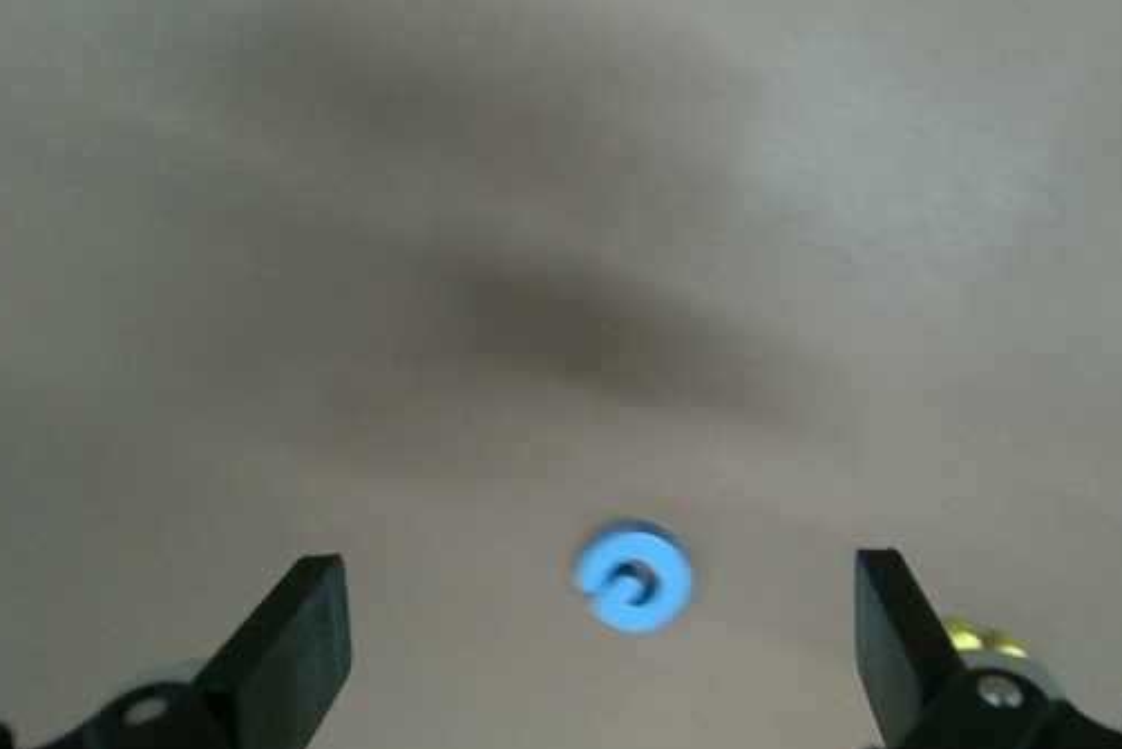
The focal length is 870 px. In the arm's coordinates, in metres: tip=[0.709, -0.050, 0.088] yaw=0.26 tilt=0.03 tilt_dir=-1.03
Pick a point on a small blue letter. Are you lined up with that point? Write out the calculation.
Small blue letter: at (633, 575)
Where the gripper would land: (616, 405)
Offset right in the image ≈ 0.004 m
Offset up in the image ≈ -0.051 m
Image right, in the arm's axes = (cos(yaw), sin(yaw)) = (cos(0.26), sin(0.26)) = (0.966, 0.257)
Image up, in the arm's axes = (-sin(yaw), cos(yaw)) = (-0.257, 0.966)
Move = offset right · image right + offset up · image up = 0.004 · (0.966, 0.257) + (-0.051) · (-0.257, 0.966) = (0.017, -0.048) m
Target = tip + move = (0.709, -0.050) + (0.017, -0.048) = (0.726, -0.098) m
Length of the move = √(0.017² + (-0.048)²) = 0.051 m
Lined up (within 0.02 m)? 0.051 ≥ 0.02, so no
